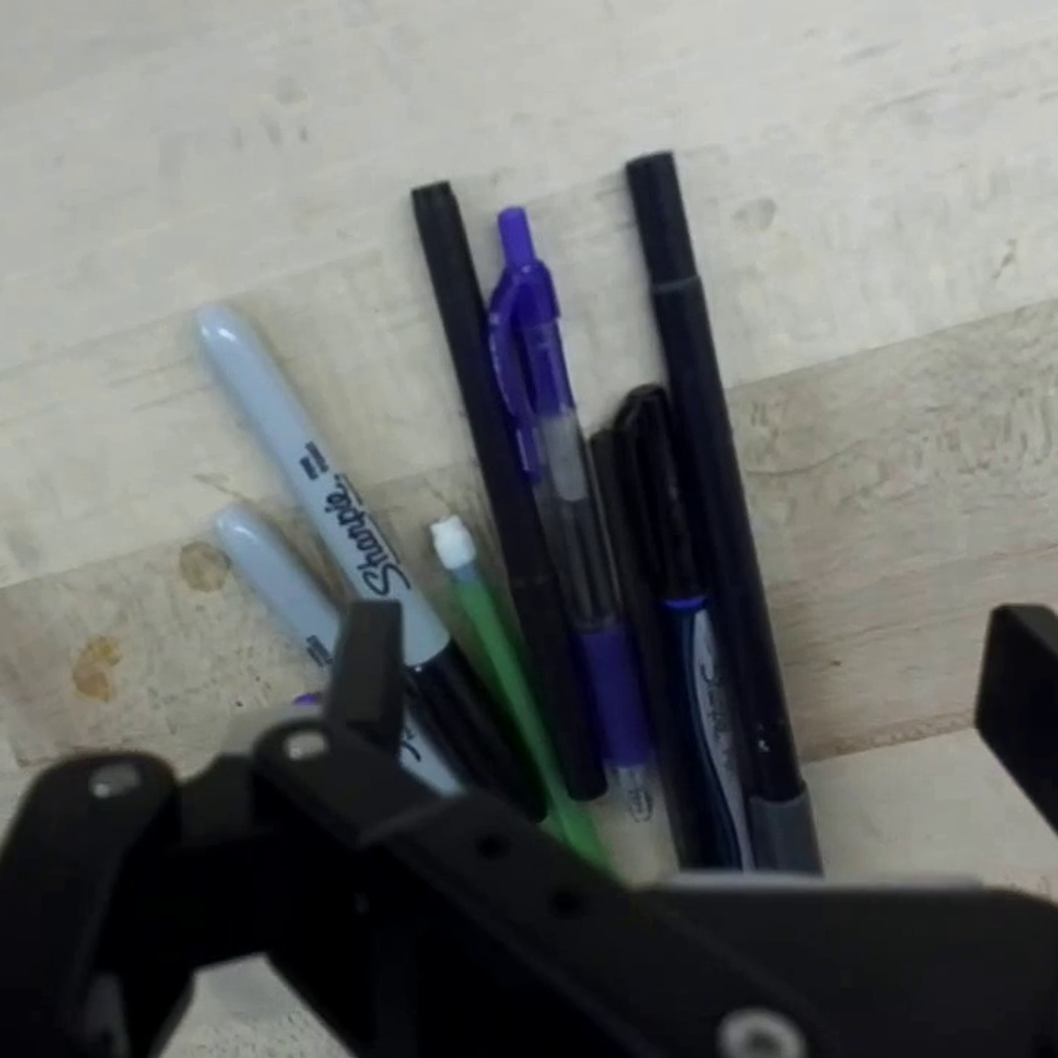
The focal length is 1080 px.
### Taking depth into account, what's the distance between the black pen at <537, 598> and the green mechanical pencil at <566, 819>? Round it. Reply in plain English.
Measured in 3D, the distance from the black pen at <537, 598> to the green mechanical pencil at <566, 819> is 6 cm.

